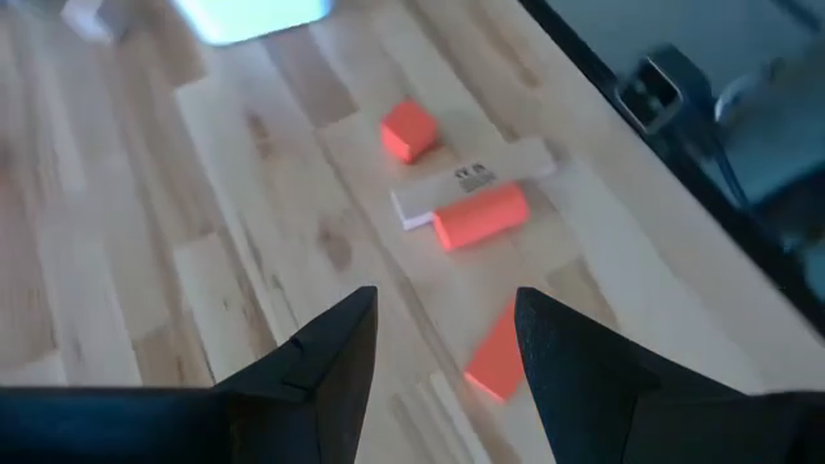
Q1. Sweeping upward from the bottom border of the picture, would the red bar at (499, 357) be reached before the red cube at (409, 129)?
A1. Yes.

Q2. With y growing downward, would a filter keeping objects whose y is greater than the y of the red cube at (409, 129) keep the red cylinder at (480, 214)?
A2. Yes.

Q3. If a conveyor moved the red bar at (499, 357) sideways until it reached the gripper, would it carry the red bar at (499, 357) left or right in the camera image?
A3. Left.

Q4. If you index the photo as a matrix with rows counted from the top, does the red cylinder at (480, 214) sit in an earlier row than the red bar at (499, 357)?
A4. Yes.

